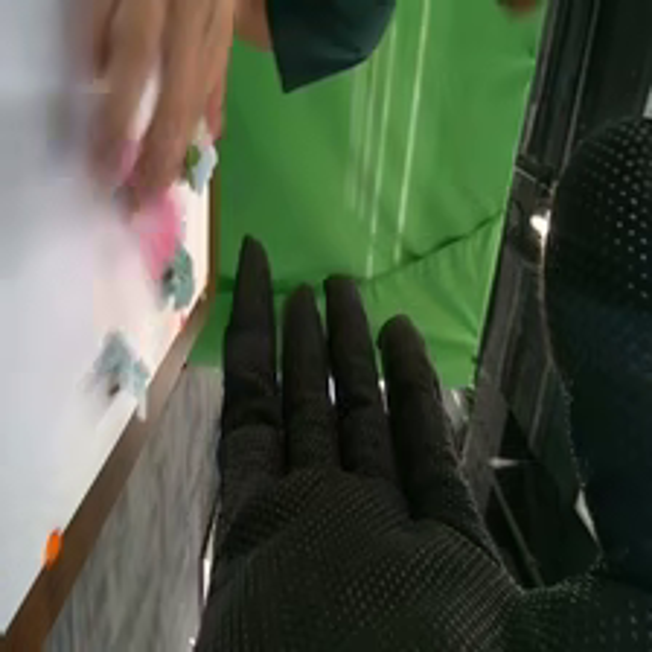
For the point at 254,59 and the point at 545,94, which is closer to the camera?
the point at 254,59

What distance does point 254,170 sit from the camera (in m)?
1.41

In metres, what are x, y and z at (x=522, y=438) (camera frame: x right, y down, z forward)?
(1.472, 0.490, 2.487)

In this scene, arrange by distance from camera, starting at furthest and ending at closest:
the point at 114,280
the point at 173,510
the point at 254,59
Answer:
the point at 173,510
the point at 254,59
the point at 114,280

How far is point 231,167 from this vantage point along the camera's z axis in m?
1.41

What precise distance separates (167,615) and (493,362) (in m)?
2.62

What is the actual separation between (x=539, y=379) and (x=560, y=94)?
1.15 metres

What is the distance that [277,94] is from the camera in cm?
135.3

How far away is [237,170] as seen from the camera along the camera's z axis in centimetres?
140.7

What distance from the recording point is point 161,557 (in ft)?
6.27

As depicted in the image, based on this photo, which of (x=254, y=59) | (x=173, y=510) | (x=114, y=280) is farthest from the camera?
(x=173, y=510)

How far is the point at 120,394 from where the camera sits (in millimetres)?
287

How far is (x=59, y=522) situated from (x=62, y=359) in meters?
0.07

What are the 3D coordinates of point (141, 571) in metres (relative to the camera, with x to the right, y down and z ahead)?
(-0.970, 0.722, 1.685)

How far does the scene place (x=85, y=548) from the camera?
252 mm

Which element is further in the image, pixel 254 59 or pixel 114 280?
pixel 254 59

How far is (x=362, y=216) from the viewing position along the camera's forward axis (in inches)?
57.22

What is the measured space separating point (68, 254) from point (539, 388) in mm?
2691

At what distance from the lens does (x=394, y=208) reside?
145.0cm

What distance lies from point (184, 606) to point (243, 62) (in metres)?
2.10

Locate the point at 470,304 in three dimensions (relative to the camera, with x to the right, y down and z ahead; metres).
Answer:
(0.670, -0.052, 1.558)

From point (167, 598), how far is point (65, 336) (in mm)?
2187

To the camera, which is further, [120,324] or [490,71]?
[490,71]
